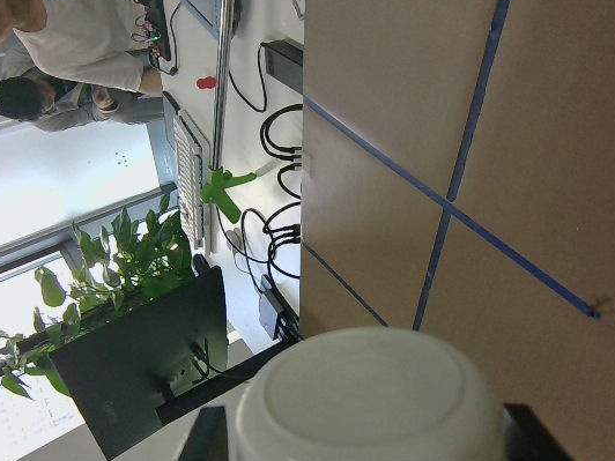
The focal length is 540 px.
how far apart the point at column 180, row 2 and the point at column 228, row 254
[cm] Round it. About 61 centimetres.
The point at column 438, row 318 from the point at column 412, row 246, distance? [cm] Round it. About 9 centimetres.
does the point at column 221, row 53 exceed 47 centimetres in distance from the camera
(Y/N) Y.
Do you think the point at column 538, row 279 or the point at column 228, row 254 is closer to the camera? The point at column 538, row 279.
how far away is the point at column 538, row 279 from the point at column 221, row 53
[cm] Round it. About 56 centimetres.
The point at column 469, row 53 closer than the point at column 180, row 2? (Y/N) Y.
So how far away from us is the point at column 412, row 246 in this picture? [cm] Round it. About 58 centimetres.
